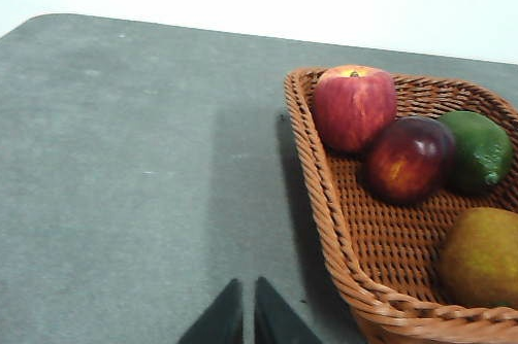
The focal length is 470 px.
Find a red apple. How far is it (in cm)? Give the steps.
Pixel: (355, 105)
Edge pixels: (354, 65), (354, 153)
Size in pixels = 153 - 65 = 88 px
Physical size ~ 7.4 cm
Depth = focal length * physical size / size in pixels = 470 * 7.4 / 88 = 39.5 cm
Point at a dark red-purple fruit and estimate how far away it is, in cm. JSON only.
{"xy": [407, 160], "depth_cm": 32.0}
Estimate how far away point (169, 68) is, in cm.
55.1
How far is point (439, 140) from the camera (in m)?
0.323
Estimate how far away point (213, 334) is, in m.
0.092
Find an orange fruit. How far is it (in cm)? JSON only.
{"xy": [498, 259], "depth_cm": 24.3}
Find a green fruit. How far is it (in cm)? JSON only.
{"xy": [475, 149], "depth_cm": 34.3}
